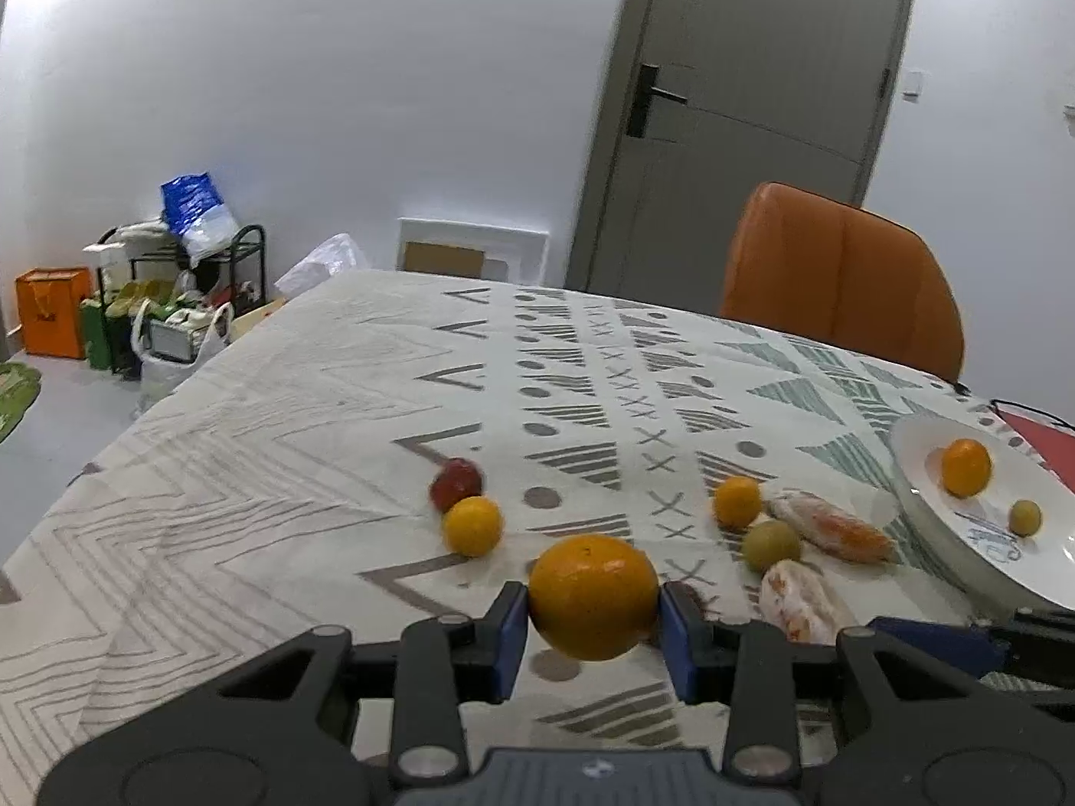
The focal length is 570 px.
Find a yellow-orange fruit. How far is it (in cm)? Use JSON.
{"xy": [472, 525], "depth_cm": 21.6}
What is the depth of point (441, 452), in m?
0.268
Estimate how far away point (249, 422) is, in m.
0.258
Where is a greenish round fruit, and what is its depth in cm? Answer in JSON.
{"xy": [1025, 517], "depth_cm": 30.6}
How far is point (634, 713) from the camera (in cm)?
17.6
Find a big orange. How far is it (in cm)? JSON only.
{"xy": [595, 596], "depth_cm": 13.7}
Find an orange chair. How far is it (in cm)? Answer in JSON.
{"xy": [840, 279], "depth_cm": 80.8}
